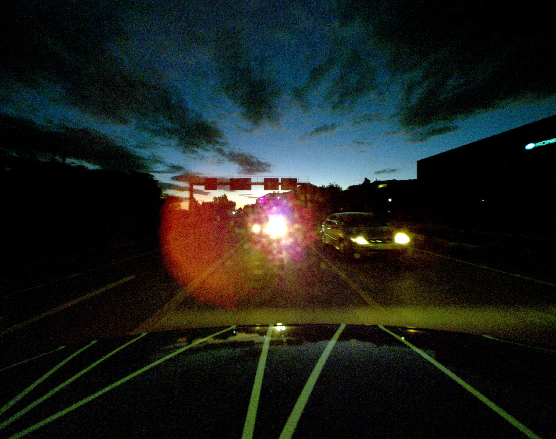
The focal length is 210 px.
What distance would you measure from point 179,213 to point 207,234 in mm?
21541

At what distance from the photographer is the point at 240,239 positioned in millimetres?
13802

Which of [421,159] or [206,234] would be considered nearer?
[206,234]

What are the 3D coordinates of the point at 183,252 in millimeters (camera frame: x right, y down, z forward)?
(-4360, 1538, 9668)

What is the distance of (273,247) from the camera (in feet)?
34.5

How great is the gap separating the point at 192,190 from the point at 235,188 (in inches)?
299

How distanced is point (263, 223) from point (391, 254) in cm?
774

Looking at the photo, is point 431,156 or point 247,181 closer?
point 247,181

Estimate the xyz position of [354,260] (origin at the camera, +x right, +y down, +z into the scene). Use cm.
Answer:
(253, 137, 718)

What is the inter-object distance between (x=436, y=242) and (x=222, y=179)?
34.8 metres

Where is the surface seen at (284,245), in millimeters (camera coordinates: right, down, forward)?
(313, 1322, 10860)

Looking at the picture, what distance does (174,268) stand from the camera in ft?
22.2

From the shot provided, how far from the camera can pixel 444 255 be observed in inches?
292

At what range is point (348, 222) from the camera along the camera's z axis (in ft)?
31.0

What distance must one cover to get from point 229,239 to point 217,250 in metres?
4.18

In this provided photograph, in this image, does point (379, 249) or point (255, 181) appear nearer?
point (379, 249)

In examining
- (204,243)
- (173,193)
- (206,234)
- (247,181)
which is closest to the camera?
(204,243)

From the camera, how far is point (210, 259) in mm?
8028

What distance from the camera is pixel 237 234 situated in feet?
56.0

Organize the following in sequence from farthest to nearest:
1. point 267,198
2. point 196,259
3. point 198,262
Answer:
point 267,198 > point 196,259 > point 198,262

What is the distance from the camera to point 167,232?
73.8ft

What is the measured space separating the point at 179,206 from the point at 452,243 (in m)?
37.7

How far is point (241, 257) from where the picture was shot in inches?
323
